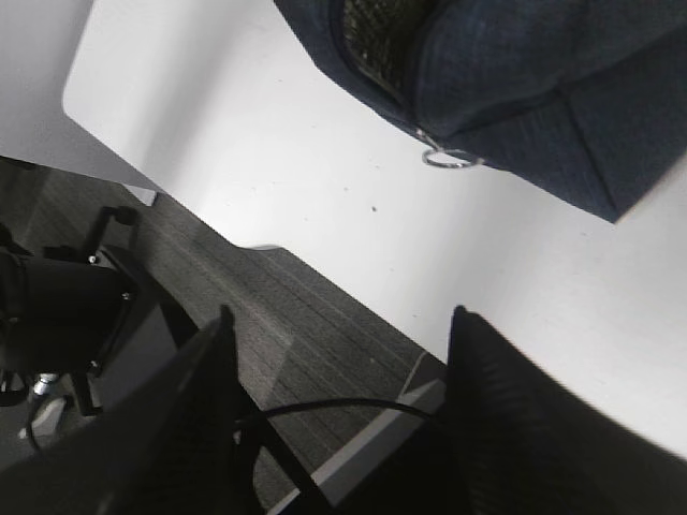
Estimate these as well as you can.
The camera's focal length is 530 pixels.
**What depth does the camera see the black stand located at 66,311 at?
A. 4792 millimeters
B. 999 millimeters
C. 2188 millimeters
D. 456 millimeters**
D. 456 millimeters

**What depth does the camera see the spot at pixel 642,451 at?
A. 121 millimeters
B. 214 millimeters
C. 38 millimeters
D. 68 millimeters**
D. 68 millimeters

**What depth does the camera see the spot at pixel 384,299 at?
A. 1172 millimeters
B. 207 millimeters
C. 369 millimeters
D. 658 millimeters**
C. 369 millimeters

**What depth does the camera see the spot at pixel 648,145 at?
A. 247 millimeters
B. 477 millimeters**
A. 247 millimeters

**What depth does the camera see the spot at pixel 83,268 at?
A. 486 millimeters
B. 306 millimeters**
A. 486 millimeters

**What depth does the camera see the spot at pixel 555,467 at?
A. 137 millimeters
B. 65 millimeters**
B. 65 millimeters

